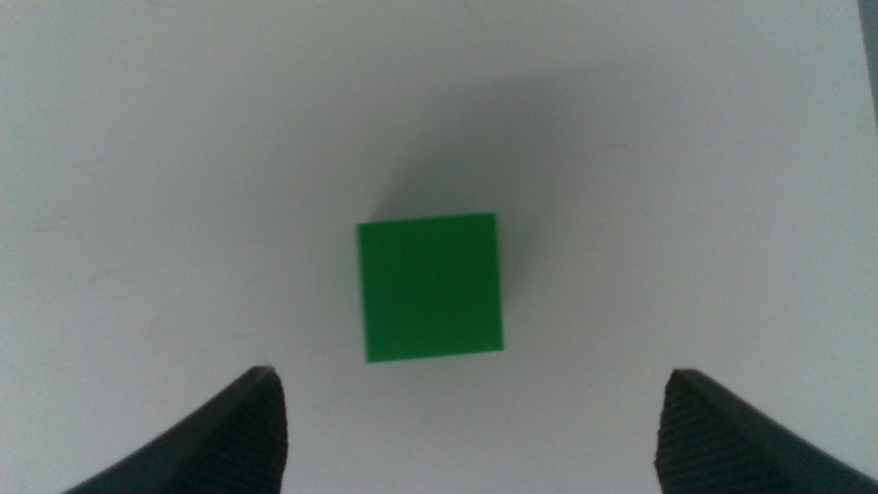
[INFO] grip width for the green cube: 4.8 cm
